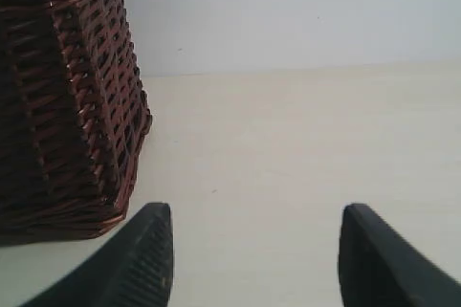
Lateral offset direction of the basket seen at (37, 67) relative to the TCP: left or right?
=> left
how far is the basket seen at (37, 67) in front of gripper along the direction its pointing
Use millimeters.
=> 234 mm
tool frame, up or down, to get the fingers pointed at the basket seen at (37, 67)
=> down
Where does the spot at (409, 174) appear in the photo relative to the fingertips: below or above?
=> above
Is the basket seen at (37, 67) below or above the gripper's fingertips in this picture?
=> above
